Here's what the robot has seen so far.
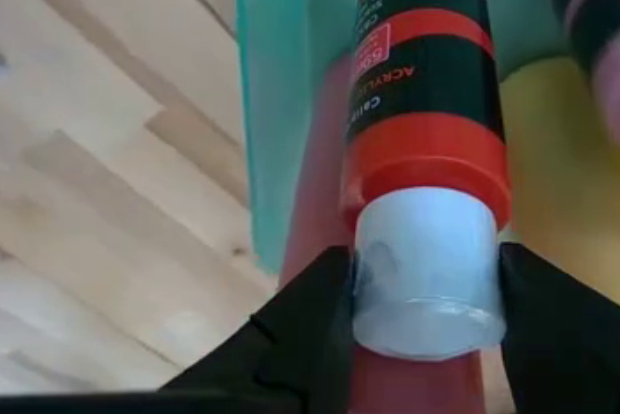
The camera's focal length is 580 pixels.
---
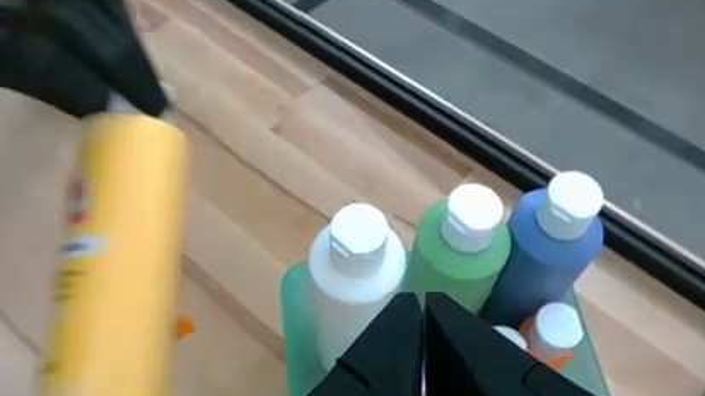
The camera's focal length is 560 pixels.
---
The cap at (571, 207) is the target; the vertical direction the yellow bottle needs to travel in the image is up.
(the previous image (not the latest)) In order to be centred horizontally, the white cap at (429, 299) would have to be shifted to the left.
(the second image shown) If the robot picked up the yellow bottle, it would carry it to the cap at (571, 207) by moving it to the right in the frame.
